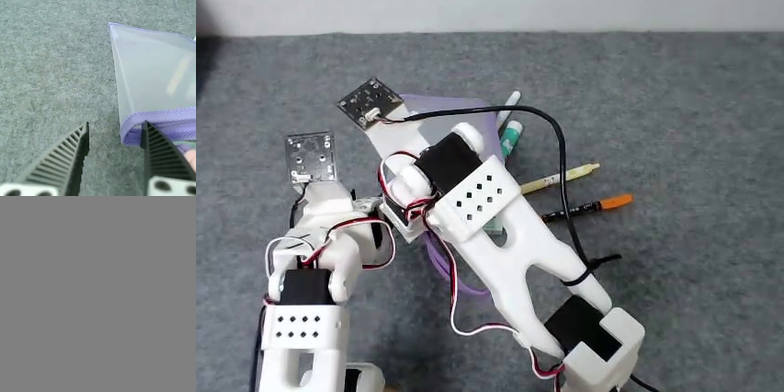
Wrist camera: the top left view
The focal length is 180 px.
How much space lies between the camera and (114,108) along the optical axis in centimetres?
25.2

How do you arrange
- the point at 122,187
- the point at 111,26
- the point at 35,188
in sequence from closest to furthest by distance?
1. the point at 35,188
2. the point at 122,187
3. the point at 111,26

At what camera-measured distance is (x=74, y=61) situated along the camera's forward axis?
0.924 feet

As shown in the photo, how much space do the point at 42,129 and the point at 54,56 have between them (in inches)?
4.48

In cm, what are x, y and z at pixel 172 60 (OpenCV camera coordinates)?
(11.1, -5.6, 27.2)

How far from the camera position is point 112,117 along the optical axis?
0.808 ft

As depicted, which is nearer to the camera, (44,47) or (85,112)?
(85,112)

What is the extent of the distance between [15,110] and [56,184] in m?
0.188

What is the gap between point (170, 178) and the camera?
0.075m

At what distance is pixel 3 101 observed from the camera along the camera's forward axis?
0.814 feet

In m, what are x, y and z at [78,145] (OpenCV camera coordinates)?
(-0.011, 0.026, 0.101)

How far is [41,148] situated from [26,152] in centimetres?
1.7

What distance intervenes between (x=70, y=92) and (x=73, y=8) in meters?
0.168

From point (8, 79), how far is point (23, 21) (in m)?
0.111

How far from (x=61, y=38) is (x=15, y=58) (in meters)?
0.075

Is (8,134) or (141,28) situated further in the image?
(141,28)

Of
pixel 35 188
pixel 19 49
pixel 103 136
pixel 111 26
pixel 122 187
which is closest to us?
pixel 35 188

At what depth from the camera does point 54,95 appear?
256mm

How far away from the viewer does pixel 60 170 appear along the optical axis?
86 millimetres

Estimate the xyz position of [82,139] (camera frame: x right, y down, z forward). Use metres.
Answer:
(-0.009, 0.024, 0.108)

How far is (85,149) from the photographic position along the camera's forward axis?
113 mm

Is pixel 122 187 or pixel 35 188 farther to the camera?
pixel 122 187

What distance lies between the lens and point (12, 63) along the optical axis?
0.898 feet
